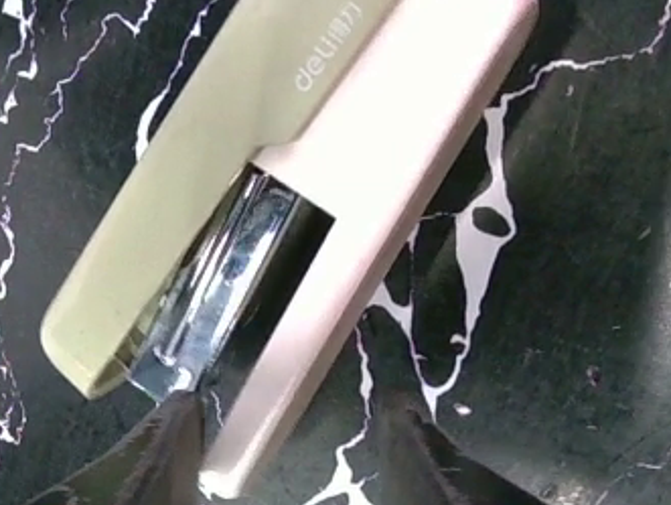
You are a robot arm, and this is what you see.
which one is more distant pixel (126, 366) or pixel (390, 29) pixel (126, 366)
Say the depth of pixel (378, 398). In centimeters, please. 16.2
Does the gap between the lens and pixel (90, 370) exceed 20 centimeters? nope
